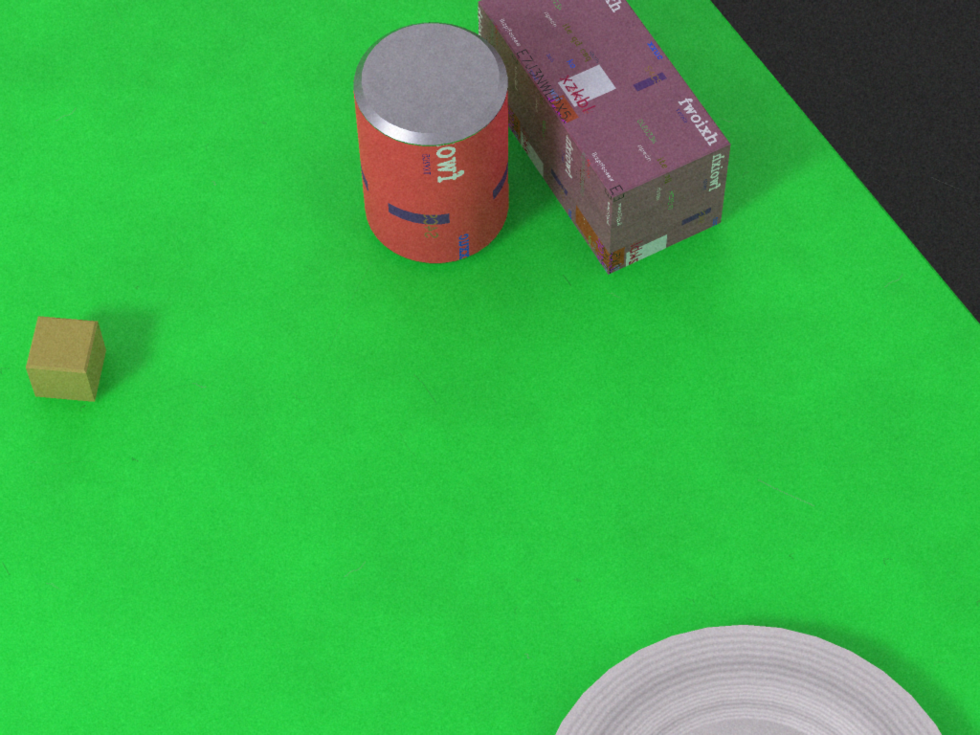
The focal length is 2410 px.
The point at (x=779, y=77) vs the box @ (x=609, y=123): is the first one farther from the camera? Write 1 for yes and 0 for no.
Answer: 1
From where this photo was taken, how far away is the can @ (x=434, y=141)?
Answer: 113.8 centimetres
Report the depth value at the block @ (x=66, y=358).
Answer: 116.9 centimetres
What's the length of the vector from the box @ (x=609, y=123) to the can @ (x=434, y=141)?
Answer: 10.0 centimetres
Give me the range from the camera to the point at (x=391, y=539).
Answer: 115.1 centimetres
